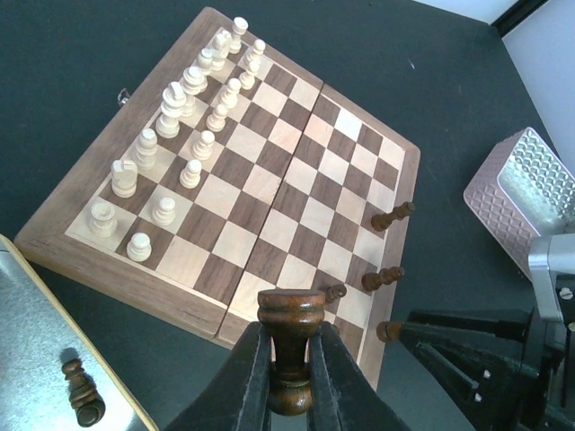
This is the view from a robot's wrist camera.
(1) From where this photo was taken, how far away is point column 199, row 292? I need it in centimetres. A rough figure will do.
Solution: 26 cm.
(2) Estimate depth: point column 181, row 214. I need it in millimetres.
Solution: 270 mm.
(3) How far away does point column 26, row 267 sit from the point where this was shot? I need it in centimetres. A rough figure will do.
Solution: 19 cm.
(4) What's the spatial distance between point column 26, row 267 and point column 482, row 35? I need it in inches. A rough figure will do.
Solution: 32 in.
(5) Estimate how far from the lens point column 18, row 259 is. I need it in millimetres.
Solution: 189 mm.
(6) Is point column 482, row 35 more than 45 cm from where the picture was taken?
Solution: Yes.
